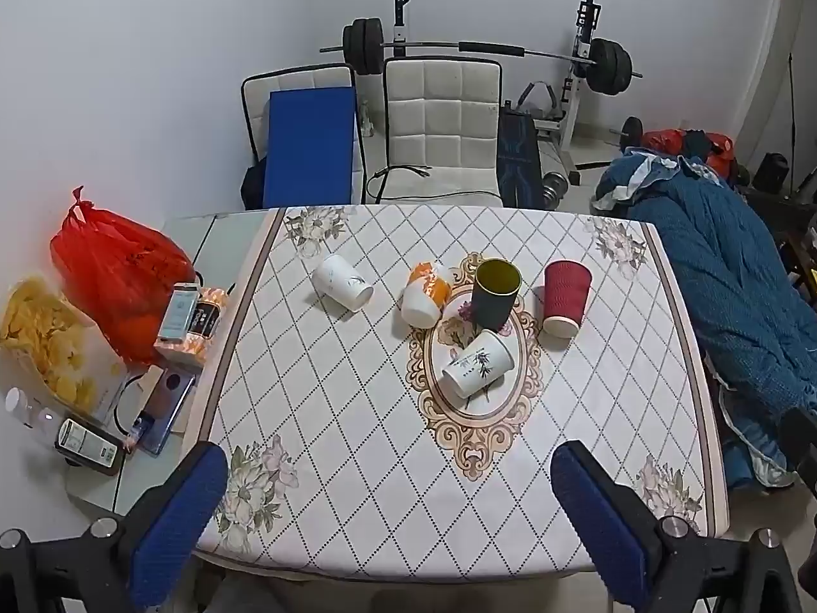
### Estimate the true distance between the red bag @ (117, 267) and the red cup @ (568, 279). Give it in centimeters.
77.1 cm.

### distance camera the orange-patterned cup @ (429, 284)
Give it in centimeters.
60.7 cm.

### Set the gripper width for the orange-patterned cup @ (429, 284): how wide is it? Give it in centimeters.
6.7 cm.

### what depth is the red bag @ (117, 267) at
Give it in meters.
0.562 m.

